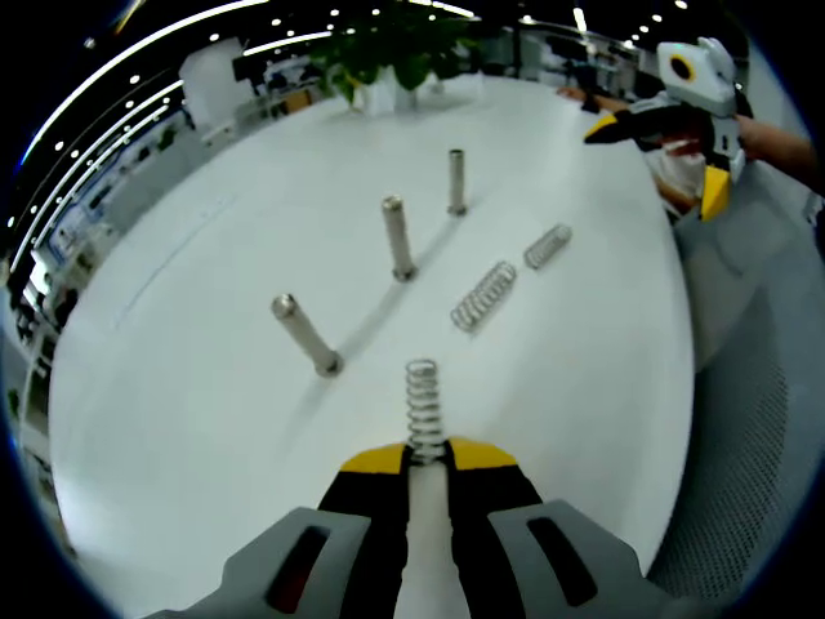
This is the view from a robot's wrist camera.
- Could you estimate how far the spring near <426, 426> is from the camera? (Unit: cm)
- It's 12.4 centimetres away.
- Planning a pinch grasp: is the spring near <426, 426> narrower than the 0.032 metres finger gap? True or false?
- true
